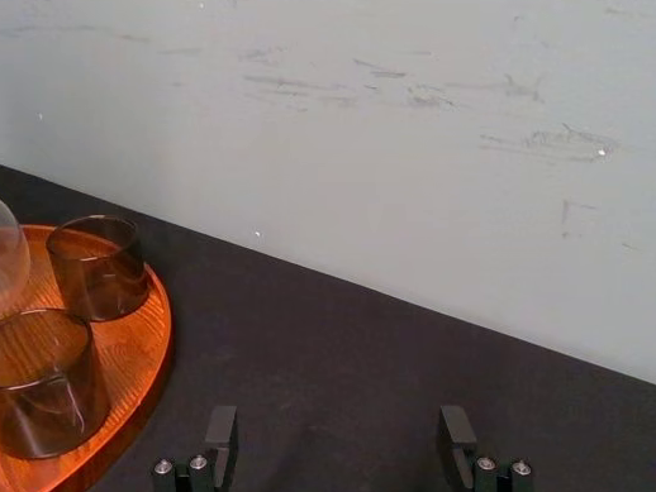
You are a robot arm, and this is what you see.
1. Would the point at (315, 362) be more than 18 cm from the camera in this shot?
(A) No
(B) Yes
B
